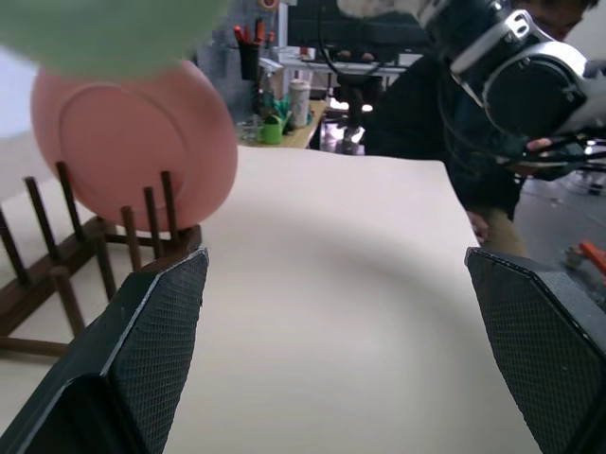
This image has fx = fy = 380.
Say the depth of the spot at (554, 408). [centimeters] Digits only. 6.7
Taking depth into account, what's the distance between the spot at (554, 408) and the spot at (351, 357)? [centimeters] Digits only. 22.3
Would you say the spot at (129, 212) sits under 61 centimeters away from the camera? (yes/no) yes
